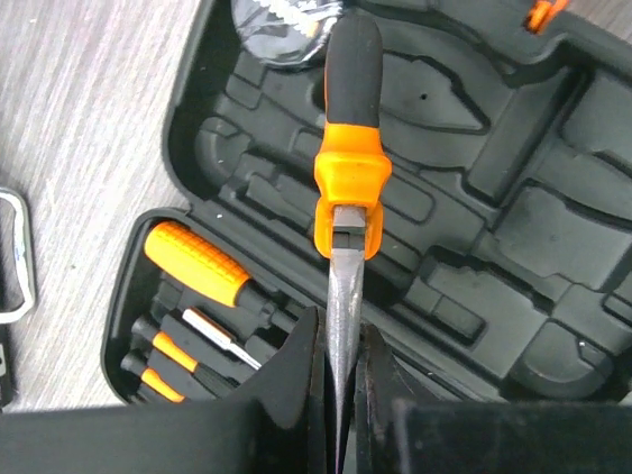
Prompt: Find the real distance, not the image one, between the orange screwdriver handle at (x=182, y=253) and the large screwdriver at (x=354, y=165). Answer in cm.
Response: 16.7 cm

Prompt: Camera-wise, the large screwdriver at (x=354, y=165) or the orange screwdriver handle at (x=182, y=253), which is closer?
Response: the large screwdriver

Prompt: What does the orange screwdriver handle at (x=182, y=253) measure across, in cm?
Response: 2.6 cm

